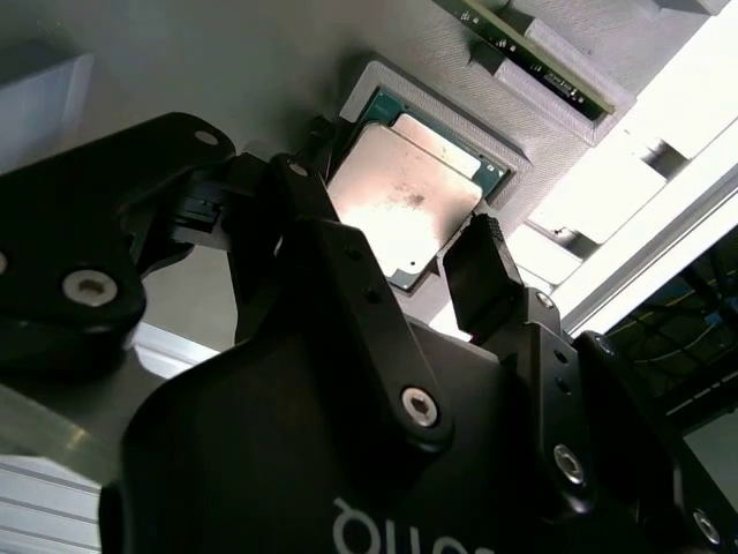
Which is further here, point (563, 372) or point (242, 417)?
point (563, 372)

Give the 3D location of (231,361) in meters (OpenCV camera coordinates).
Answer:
(-0.021, 0.014, 0.072)

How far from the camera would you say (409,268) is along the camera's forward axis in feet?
0.508

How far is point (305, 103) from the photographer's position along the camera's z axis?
13.6 cm

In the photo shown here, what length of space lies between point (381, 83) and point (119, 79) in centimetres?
7.7

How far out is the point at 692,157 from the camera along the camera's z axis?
0.155 m

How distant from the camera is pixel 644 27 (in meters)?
0.125

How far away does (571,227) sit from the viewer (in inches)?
6.80

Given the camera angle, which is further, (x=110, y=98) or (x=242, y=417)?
(x=110, y=98)

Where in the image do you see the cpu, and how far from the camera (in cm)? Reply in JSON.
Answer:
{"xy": [409, 196], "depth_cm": 13.9}

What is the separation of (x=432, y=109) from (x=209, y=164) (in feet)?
0.214

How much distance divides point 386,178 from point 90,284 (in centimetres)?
8.9

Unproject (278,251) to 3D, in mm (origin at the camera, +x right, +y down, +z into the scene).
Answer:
(-20, -6, 104)

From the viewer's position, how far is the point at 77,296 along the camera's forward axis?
0.061 m

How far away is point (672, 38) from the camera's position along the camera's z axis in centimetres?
12.7

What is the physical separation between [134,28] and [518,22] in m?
0.103

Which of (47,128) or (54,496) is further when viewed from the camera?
(54,496)

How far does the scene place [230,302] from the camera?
0.597ft
